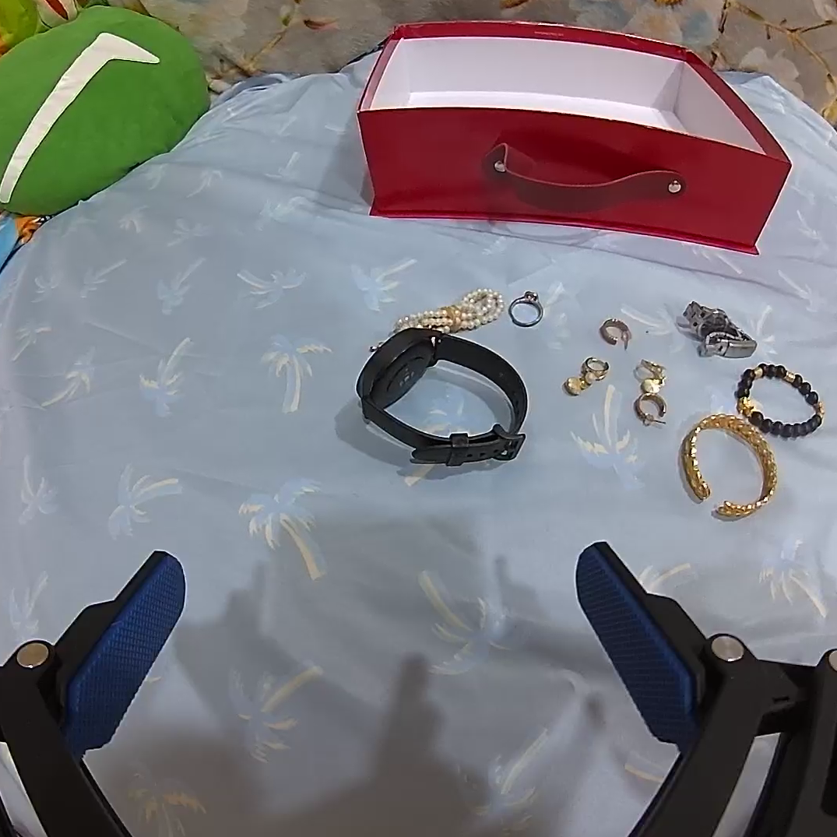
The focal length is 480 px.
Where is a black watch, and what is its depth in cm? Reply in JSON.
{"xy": [399, 363], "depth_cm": 22.7}
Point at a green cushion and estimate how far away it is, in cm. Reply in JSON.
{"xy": [131, 96], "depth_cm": 46.2}
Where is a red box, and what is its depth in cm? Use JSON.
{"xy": [490, 120], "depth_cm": 26.5}
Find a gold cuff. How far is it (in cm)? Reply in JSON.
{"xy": [724, 422], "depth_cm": 21.5}
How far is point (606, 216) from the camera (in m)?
0.308
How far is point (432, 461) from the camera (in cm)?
23.0
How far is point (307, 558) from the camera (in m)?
0.215
